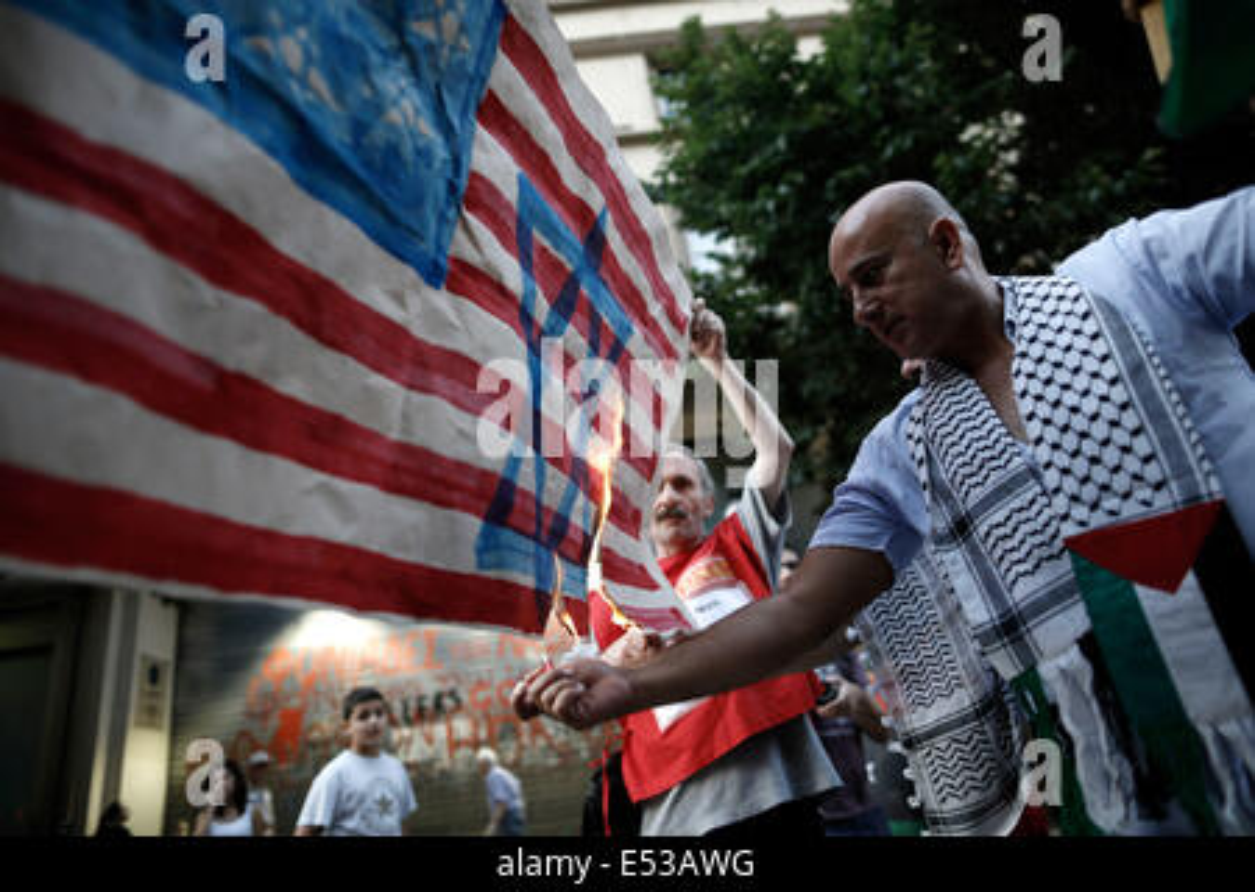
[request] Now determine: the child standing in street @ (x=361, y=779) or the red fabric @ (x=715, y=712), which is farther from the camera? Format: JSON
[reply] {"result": "child standing in street"}
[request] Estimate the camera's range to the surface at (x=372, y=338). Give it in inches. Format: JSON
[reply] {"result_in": 33.2}
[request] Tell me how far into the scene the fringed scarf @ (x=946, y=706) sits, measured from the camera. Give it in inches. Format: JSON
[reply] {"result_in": 54.6}
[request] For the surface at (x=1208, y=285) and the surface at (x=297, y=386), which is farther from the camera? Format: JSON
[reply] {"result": "surface at (x=1208, y=285)"}
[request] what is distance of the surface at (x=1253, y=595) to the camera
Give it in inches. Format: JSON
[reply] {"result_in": 38.1}
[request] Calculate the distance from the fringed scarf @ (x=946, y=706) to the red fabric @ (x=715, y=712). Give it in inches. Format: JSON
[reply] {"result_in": 17.5}
